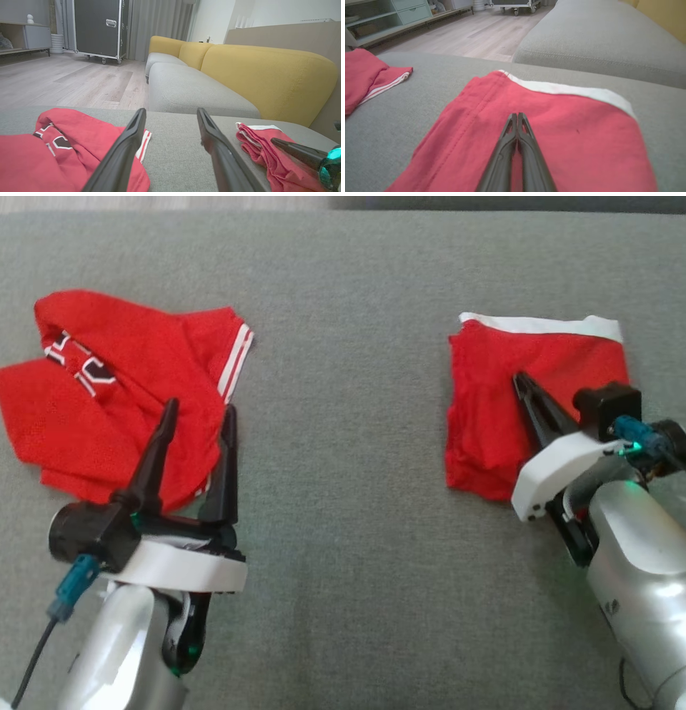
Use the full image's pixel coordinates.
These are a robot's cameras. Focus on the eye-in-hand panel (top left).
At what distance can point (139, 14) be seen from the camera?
9.881ft

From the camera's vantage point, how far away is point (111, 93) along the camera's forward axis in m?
1.318

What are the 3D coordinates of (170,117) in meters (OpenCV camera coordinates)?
(0.001, 0.046, 0.378)

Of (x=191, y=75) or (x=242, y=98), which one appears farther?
(x=191, y=75)

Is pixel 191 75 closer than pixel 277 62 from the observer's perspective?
No

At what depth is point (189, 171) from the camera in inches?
8.15

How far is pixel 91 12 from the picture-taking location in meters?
1.956

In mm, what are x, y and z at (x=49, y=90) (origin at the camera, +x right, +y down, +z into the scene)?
(-1075, -99, 1112)

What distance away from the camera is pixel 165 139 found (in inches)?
10.59

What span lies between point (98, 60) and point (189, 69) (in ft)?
7.060

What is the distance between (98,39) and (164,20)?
5.712 ft

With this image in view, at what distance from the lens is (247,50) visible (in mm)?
944

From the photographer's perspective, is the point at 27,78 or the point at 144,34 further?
the point at 144,34

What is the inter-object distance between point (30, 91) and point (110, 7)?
5.531ft

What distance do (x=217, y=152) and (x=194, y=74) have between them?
1069 millimetres

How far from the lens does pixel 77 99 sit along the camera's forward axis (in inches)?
42.08

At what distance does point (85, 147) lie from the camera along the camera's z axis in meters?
0.183
